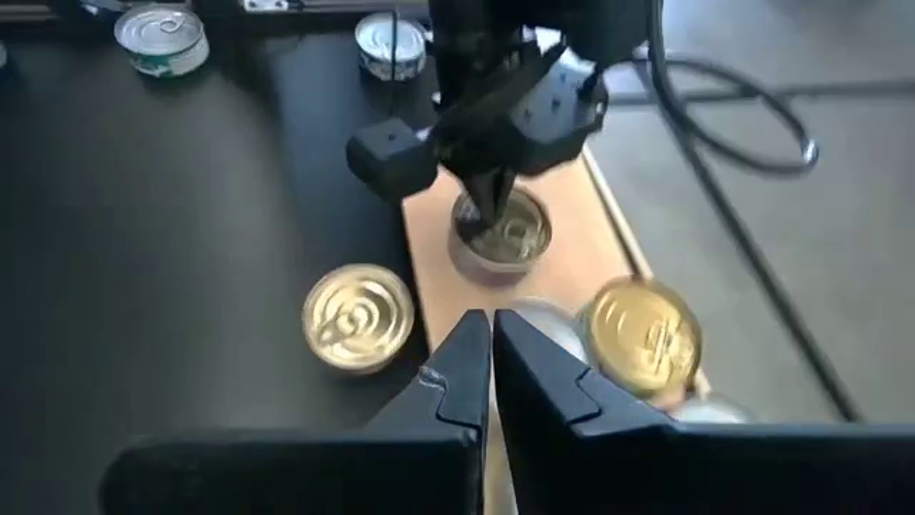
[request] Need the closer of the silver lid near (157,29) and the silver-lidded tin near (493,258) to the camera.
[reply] silver-lidded tin
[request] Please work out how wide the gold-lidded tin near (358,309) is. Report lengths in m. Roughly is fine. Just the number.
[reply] 0.09
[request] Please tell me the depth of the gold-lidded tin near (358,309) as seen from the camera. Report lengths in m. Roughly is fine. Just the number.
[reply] 0.38
